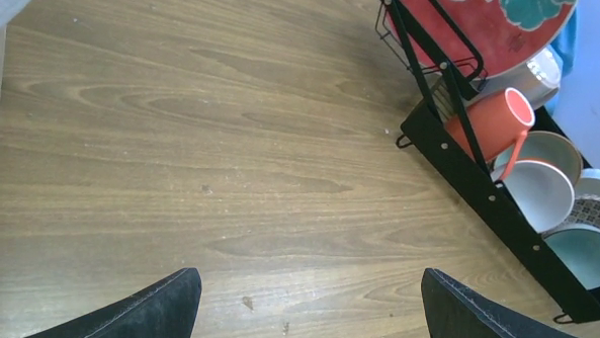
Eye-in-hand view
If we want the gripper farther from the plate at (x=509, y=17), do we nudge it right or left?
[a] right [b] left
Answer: [b] left
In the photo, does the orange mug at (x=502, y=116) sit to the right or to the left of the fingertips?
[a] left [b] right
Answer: [b] right
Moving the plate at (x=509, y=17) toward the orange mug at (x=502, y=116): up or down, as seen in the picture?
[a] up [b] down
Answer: [b] down
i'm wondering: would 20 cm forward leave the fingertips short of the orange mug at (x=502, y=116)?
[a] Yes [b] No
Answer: [a] Yes
